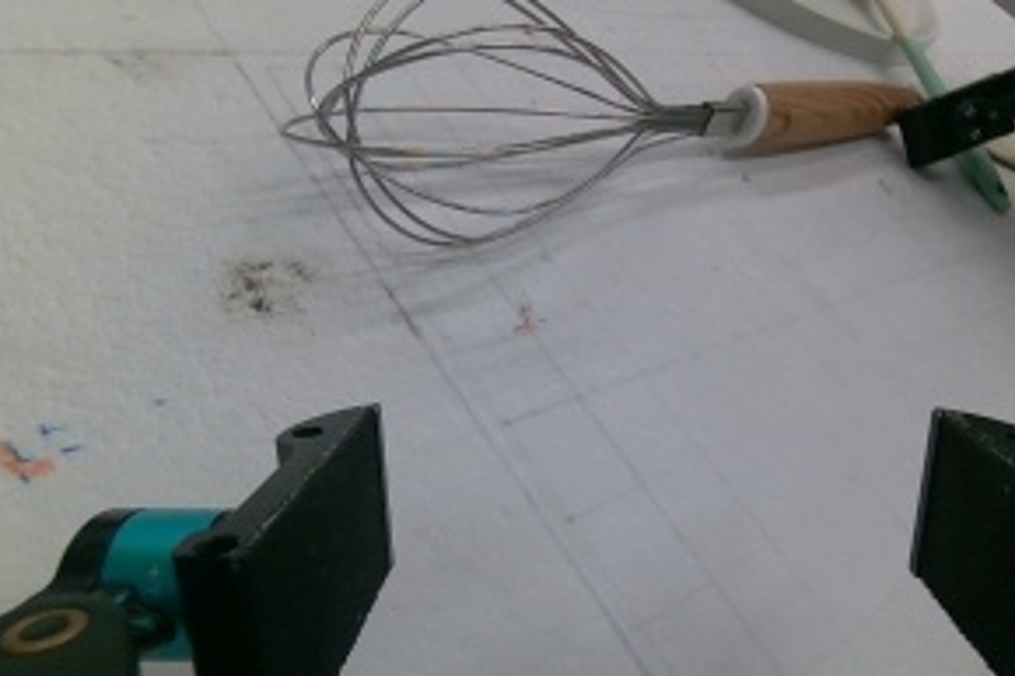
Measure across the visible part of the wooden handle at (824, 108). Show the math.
Real span ~ 2.1 cm
Edge pixels: (824, 82), (824, 141)
Span in pixels = 141 - 82 = 59 px
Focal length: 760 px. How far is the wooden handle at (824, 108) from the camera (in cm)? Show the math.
Depth = focal length * real span / span in pixels = 760 * 2.1 / 59 = 27.1 cm
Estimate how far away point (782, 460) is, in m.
0.181
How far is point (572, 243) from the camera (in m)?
0.200
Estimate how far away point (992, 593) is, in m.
0.088
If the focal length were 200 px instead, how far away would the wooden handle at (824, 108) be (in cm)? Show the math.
Depth = focal length * real span / span in pixels = 200 * 2.1 / 59 = 7.1 cm
